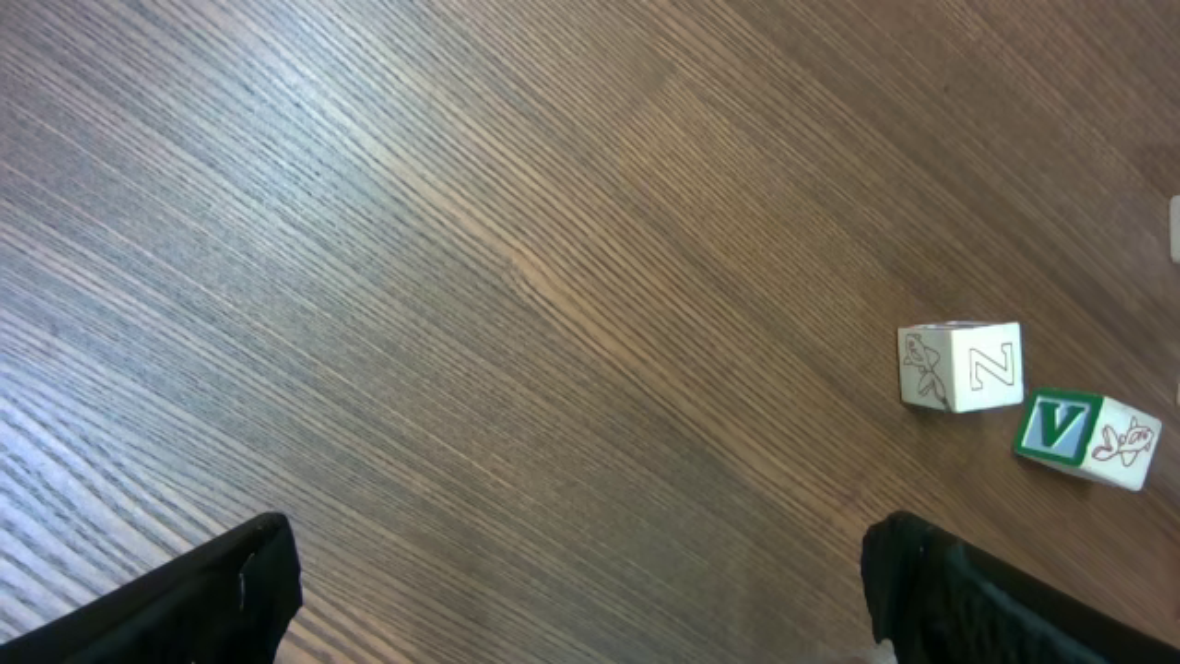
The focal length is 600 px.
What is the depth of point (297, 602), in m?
0.096
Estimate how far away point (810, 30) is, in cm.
23.1
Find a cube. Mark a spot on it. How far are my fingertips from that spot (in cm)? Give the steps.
Where the fingertips would meet: pixel (586, 545), depth: about 9.5 cm
Cube: pixel (961, 369), depth: about 21.2 cm
Ahead = object depth - fingertip depth = 21.2 - 9.5 = 11.7 cm
Right of the fingertips: about 13.3 cm
Down from the fingertips: about -2.1 cm
Total distance = sqrt(ahead^2 + right^2 + down^2) = sqrt(11.7^2 + 13.3^2 + (-2.1)^2) = 17.8 cm
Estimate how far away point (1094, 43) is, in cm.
25.8
